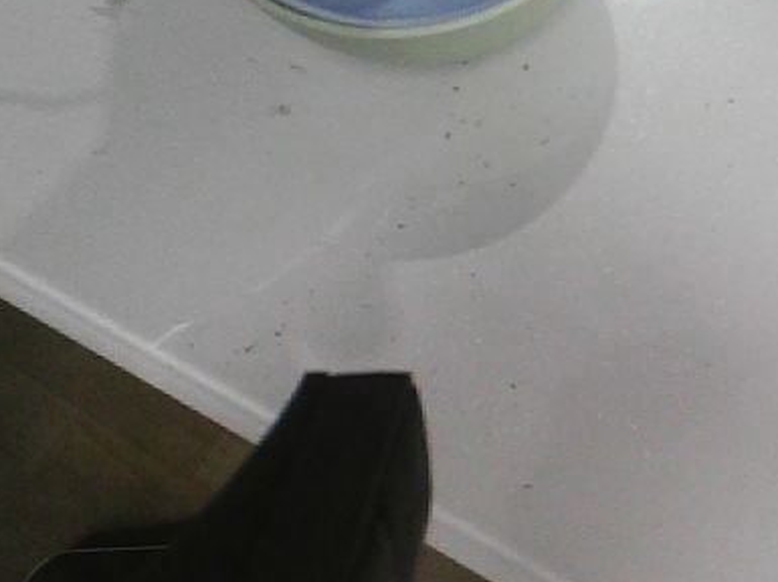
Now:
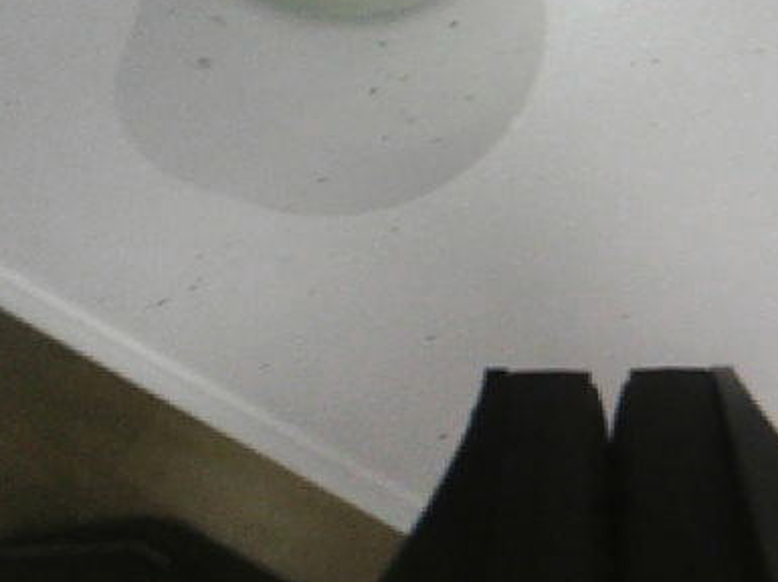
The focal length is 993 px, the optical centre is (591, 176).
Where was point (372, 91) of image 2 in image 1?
[446, 137]
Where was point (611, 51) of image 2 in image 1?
[680, 91]
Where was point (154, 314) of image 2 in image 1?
[242, 361]
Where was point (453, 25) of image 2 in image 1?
[523, 68]
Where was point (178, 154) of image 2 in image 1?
[261, 203]
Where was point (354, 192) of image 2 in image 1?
[430, 239]
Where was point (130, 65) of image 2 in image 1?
[214, 116]
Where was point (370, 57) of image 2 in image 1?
[443, 103]
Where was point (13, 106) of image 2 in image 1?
[104, 158]
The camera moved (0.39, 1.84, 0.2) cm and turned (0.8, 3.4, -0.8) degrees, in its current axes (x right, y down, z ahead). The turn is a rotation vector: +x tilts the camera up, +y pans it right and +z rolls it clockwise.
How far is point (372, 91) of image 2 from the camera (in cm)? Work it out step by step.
Same point in image 1: (446, 137)
Lens distortion: small
Corrected for the turn = (446, 137) rotated by (-0.8, -3.4, 0.8) degrees = (386, 148)
Shift in y = 148 - 91 = 57 px
Pixels from centre = 148 - 176 = -28 px
Depth = (focal length * move down - pixels from centre * move ahead) / shift = (993 * 1.84 - (-28) * 0.2) / 57 = (1827.12 - (-5.6)) / 57 = 1832.72 / 57 = 32.2 cm
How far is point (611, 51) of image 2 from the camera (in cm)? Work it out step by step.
Same point in image 1: (680, 91)
Lens distortion: small
Corrected for the turn = (680, 91) rotated by (-0.8, -3.4, 0.8) degrees = (622, 106)
Shift in y = 106 - 51 = 55 px
Pixels from centre = 106 - 176 = -70 px
Depth = (focal length * move down - pixels from centre * move ahead) / shift = (993 * 1.84 - (-70) * 0.2) / 55 = (1827.12 - (-14)) / 55 = 1841.12 / 55 = 33.5 cm
